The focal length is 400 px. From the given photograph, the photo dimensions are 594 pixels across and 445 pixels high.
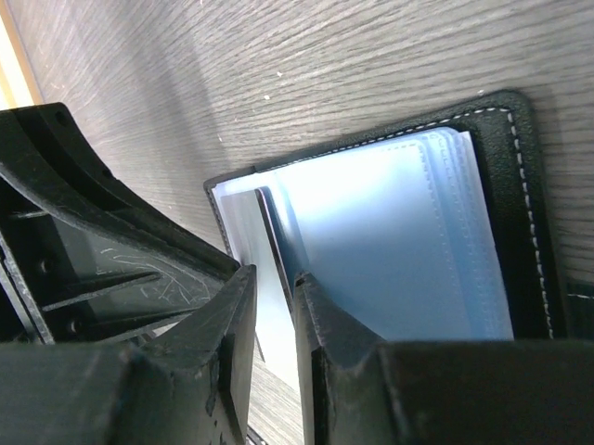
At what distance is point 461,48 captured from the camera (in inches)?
3.39

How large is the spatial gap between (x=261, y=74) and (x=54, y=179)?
0.090 meters

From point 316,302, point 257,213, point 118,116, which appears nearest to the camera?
point 316,302

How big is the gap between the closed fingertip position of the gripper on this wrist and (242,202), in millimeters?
42

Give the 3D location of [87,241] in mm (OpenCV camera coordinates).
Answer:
(-85, 8, 159)

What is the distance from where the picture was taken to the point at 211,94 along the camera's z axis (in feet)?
0.572

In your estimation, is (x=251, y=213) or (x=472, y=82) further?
(x=251, y=213)

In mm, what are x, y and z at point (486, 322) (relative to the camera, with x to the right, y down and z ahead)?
(47, 25, 101)

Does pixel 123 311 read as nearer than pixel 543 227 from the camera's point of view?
No

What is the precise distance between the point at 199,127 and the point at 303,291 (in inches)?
4.53

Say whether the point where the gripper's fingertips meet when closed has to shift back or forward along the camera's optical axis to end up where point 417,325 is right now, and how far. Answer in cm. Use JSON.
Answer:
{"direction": "back", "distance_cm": 3.1}

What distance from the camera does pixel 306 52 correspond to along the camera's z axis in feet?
0.399

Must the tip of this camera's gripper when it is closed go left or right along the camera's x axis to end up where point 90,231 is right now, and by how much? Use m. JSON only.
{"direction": "left", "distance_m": 0.071}

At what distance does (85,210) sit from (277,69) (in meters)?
0.092

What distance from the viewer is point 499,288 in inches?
3.79

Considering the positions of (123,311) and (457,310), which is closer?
(457,310)

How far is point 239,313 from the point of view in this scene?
0.318ft

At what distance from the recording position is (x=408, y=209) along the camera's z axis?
10.8cm

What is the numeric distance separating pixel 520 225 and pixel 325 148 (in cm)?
6.2

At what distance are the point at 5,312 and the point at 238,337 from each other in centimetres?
12.3

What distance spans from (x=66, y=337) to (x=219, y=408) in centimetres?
13.2

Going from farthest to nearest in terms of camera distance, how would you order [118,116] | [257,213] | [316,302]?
1. [118,116]
2. [257,213]
3. [316,302]

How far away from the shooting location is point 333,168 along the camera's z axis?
126mm

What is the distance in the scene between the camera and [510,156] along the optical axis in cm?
8.5

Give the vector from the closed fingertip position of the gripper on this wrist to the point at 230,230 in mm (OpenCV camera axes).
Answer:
(-23, -16, 44)

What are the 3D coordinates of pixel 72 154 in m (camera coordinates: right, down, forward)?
(-0.098, -0.030, 0.172)

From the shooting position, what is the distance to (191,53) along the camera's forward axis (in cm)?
17.6
